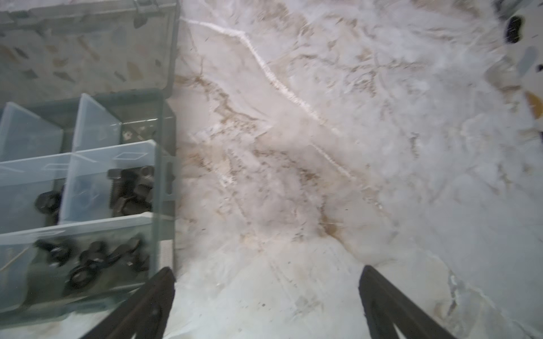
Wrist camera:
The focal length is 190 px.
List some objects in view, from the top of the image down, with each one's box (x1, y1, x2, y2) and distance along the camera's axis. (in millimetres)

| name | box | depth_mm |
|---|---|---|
| black bolt | [35, 191, 61, 215] | 219 |
| black bolt | [122, 198, 151, 216] | 206 |
| black bolt | [34, 240, 72, 267] | 201 |
| black bolt | [107, 244, 132, 266] | 203 |
| black bolt | [67, 266, 100, 289] | 193 |

